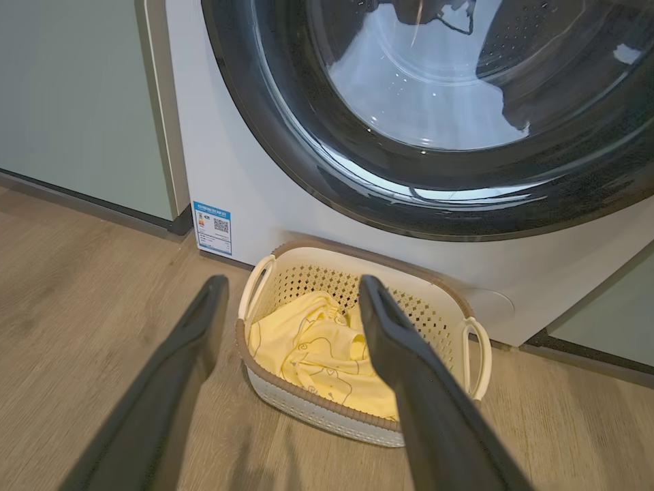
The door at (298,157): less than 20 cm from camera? No.
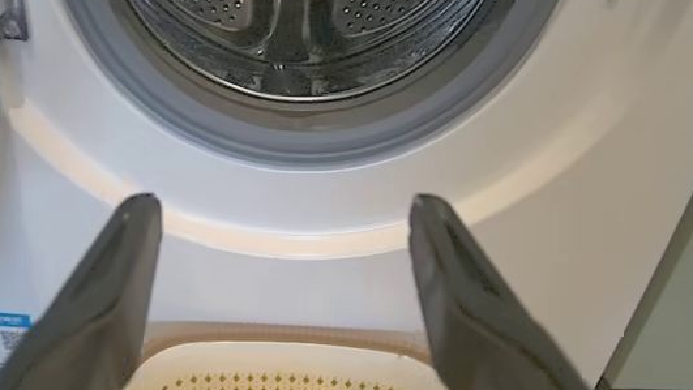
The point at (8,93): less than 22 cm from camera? No.
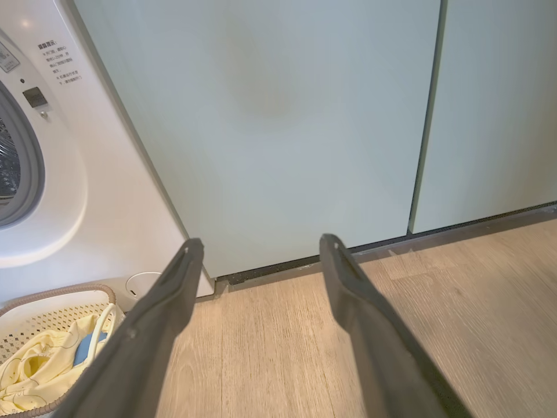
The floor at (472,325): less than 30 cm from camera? No.
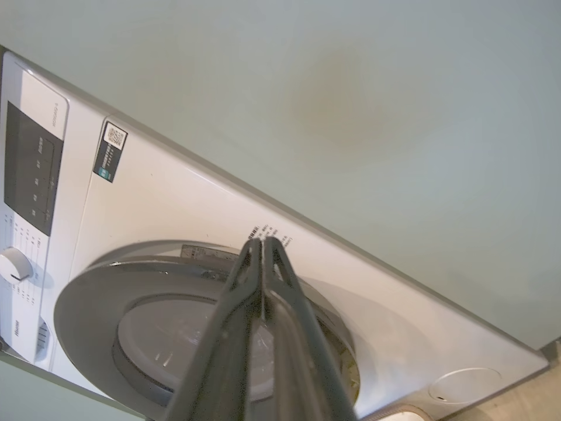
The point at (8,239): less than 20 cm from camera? No.
